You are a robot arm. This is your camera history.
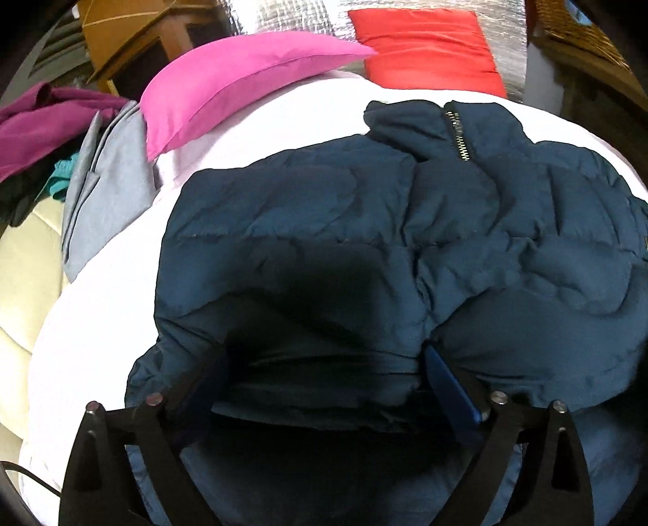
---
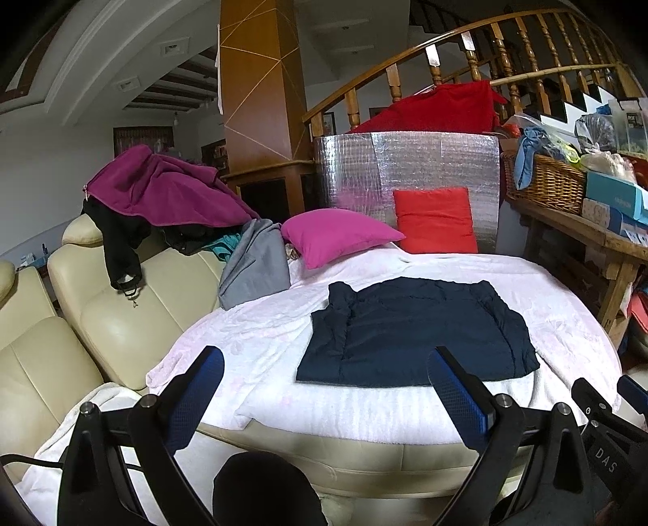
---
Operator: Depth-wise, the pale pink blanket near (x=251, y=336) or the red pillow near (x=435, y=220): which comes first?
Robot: the pale pink blanket
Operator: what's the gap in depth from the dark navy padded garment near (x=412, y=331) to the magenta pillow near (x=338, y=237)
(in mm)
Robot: 396 mm
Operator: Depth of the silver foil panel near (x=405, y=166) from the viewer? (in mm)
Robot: 1132 mm
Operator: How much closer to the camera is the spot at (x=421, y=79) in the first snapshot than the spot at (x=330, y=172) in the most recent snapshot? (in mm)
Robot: 830 mm
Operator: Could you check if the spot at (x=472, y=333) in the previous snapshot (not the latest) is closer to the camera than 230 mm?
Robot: yes
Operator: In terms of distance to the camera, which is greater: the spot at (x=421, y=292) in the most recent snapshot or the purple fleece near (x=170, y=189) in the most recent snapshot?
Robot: the purple fleece near (x=170, y=189) in the most recent snapshot
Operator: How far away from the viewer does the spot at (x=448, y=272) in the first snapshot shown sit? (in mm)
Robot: 108 mm
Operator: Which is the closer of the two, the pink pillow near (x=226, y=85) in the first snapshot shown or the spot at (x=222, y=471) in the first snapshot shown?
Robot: the spot at (x=222, y=471) in the first snapshot shown
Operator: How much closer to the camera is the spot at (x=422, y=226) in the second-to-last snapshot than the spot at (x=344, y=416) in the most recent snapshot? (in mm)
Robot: 242 mm
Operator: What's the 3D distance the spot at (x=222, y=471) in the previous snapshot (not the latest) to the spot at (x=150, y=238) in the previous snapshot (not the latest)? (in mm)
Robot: 300 mm
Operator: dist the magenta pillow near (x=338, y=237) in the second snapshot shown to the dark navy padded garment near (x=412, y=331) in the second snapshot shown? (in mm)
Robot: 475 mm
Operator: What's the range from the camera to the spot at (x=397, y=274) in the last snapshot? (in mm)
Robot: 848 mm
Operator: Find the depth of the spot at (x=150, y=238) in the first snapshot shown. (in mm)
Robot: 271 mm
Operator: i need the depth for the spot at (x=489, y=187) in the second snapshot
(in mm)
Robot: 1009 mm
